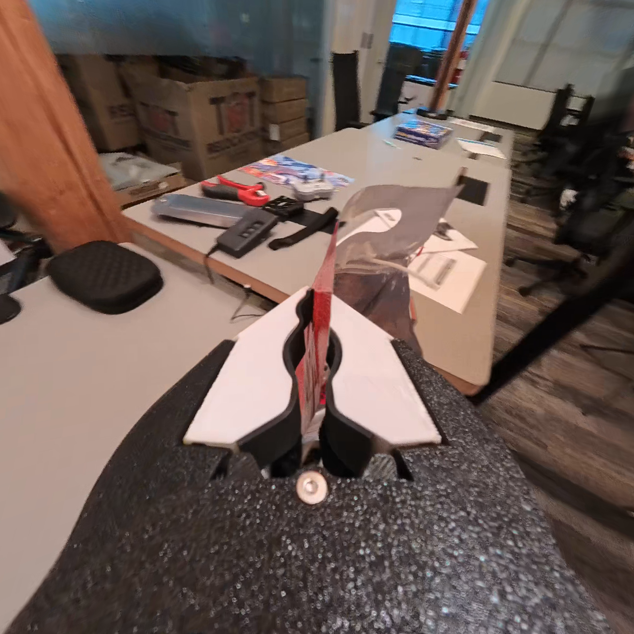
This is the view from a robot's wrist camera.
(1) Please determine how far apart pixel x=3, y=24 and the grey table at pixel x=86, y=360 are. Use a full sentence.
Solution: The distance from pixel x=3, y=24 to the grey table at pixel x=86, y=360 is 0.545 m.
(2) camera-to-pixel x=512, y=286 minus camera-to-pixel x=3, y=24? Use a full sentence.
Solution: From the viewpoint, pixel x=512, y=286 is farther than pixel x=3, y=24 by approximately 1.646 m.
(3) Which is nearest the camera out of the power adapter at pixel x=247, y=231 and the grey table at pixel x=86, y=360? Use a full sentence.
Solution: In this photo, of the power adapter at pixel x=247, y=231 and the grey table at pixel x=86, y=360, the one closer to the camera is the grey table.
